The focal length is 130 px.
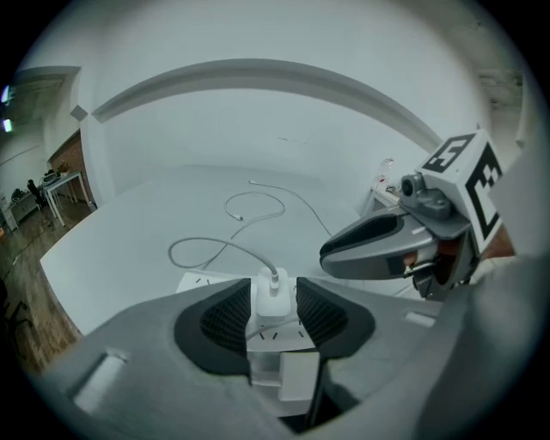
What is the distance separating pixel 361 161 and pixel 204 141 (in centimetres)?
129.3

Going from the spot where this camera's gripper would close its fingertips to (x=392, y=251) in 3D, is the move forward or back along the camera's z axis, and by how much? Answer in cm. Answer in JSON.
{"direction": "back", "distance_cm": 3.5}

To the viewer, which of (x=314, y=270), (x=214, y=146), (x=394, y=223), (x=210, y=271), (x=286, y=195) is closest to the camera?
(x=394, y=223)

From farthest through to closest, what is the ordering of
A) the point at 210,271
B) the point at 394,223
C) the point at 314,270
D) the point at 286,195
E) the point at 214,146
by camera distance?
the point at 214,146 > the point at 286,195 > the point at 314,270 > the point at 210,271 > the point at 394,223

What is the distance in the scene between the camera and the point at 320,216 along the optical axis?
40.6 cm

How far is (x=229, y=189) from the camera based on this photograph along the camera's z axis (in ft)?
1.657

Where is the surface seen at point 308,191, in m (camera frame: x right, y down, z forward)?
(0.168, -0.127, 0.606)

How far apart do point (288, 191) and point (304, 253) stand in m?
0.362

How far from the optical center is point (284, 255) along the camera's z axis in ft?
0.807

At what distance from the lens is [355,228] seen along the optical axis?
0.422 feet

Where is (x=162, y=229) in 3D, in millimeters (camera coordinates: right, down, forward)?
(-264, 30, 251)

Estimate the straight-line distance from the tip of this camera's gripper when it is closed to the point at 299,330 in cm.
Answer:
7.9

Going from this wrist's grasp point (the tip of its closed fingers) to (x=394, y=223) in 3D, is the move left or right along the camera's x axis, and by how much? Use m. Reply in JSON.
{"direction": "right", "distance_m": 0.118}

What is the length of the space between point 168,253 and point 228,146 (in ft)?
3.118

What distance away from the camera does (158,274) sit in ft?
0.529

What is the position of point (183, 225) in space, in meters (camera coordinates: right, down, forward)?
(-0.221, 0.020, 0.278)

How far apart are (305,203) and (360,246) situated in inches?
15.27

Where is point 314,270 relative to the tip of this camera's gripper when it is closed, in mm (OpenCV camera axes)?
(65, 44, 112)

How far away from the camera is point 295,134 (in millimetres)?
852

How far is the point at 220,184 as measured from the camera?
0.548m

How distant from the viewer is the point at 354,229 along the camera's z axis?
0.128 meters

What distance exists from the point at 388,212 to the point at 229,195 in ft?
1.484

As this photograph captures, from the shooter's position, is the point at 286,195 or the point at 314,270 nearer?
the point at 314,270

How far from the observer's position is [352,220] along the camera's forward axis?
409 mm

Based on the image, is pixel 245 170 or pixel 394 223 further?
pixel 245 170

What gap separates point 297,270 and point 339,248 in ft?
0.398

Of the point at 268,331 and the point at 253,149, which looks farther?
the point at 253,149
